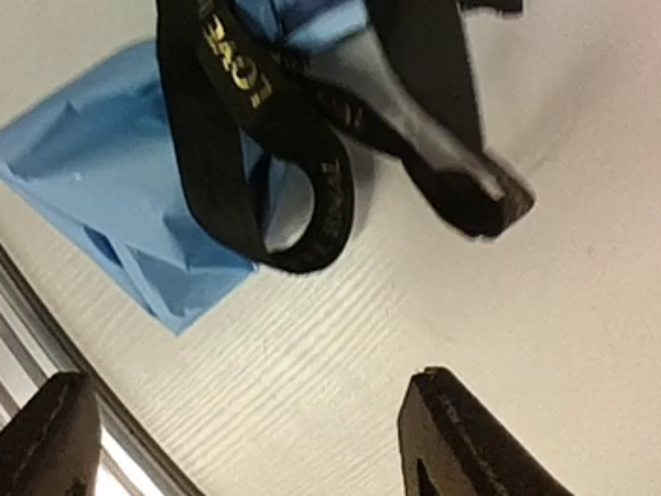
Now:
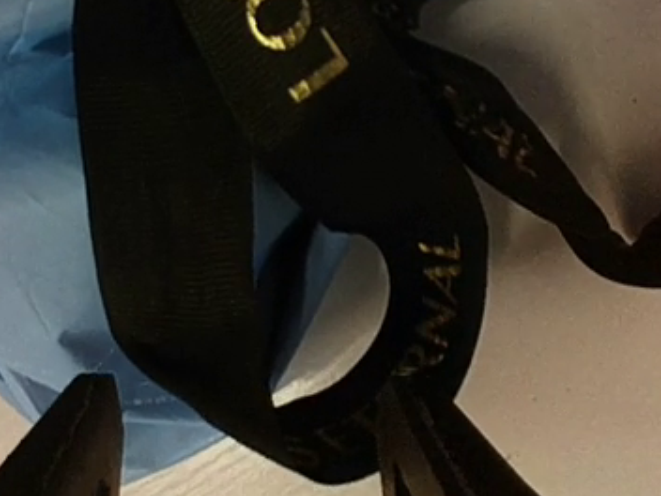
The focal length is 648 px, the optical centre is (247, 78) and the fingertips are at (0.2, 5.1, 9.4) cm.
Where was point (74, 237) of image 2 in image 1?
[170, 172]
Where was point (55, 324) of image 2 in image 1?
[162, 211]
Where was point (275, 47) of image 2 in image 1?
[245, 88]
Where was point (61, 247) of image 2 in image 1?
[164, 177]
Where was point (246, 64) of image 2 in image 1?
[234, 94]
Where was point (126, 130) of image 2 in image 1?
[186, 123]
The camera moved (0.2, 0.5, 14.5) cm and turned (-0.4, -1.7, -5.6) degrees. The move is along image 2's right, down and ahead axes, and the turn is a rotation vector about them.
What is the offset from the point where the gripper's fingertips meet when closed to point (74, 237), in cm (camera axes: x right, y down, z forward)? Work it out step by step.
Same point in image 1: (170, 172)
Lens distortion: small
With the camera's turn undone = (170, 172) rotated by (0.4, 1.7, 5.6) degrees = (181, 160)
Shift in x = 181 - 74 = 107 px
Pixels from centre = 181 - 247 = -66 px
Depth = (focal length * move right - pixels from centre * move ahead) / shift = (648 * 0.2 - (-66) * 14.5) / 107 = (129.6 - (-957)) / 107 = 1086.6 / 107 = 10.2 cm
Right of the camera ≈ -2.9 cm
Down from the camera ≈ 2.6 cm
Offset = (right, down, depth) - fingertips = (-2.9, 2.6, 10.2) - (0.2, 5.1, 9.4) = (-3.1, -2.5, 0.8) cm
If I closed now, would that point be between the fingertips? no
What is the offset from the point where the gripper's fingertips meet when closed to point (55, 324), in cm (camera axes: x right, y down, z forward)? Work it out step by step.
Same point in image 1: (162, 211)
Lens distortion: too large to triangulate
Estimated depth ≈ 10.0 cm
Right of the camera ≈ -3.2 cm
Down from the camera ≈ 4.1 cm
Offset = (right, down, depth) - fingertips = (-3.2, 4.1, 10.0) - (0.2, 5.1, 9.4) = (-3.4, -1.0, 0.6) cm
If I closed now, would that point be between the fingertips? maybe
